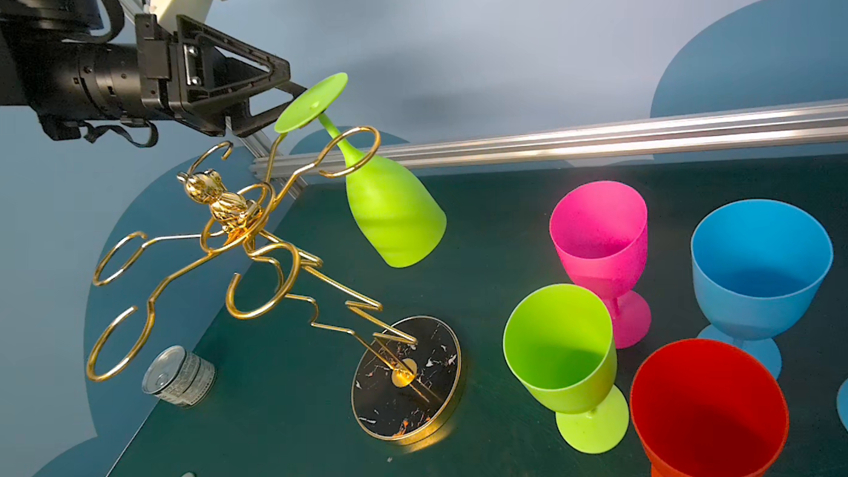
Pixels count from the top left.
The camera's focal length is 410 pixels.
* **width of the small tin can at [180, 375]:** 3.8 inches
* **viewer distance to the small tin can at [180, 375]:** 24.8 inches
